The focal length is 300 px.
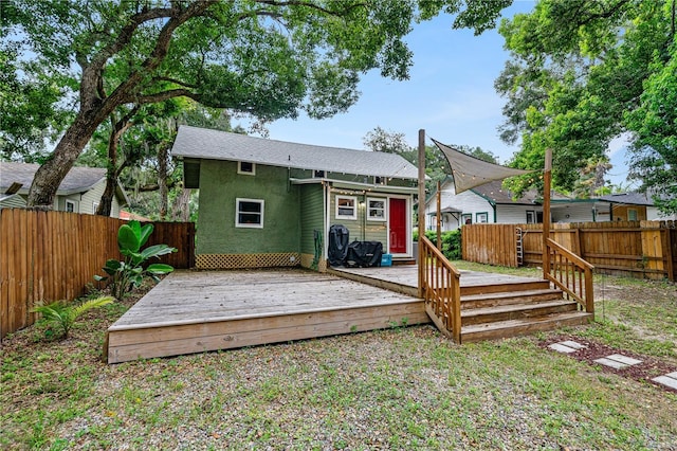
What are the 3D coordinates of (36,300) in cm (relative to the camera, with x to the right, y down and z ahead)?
(-400, 99, 397)

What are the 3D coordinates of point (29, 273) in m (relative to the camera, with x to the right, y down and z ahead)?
(-3.92, 0.61, 3.81)

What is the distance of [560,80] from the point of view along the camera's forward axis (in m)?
12.7

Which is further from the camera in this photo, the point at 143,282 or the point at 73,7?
the point at 143,282

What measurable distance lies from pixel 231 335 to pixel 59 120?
965cm

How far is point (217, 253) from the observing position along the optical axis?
959 cm

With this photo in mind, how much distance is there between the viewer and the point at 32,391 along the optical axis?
2.48m

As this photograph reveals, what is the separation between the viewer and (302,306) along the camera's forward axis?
4156mm

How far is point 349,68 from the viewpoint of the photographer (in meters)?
9.61

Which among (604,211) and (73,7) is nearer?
(73,7)

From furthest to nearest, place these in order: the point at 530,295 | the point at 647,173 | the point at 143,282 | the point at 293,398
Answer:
1. the point at 647,173
2. the point at 143,282
3. the point at 530,295
4. the point at 293,398

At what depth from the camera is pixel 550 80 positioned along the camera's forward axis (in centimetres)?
1288

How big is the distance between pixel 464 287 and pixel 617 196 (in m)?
19.1

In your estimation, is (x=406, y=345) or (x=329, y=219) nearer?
(x=406, y=345)

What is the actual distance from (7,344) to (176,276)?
14.7ft

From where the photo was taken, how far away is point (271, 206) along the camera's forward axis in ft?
33.4

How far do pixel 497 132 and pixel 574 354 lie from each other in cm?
2024

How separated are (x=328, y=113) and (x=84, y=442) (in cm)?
1008

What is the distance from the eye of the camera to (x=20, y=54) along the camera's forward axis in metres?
6.40

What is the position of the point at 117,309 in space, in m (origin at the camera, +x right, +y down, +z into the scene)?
(-3.56, 1.36, 4.85)

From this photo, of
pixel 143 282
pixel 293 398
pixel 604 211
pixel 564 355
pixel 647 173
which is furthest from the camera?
pixel 604 211

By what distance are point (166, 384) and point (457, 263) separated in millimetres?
12086

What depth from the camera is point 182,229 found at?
34.8ft
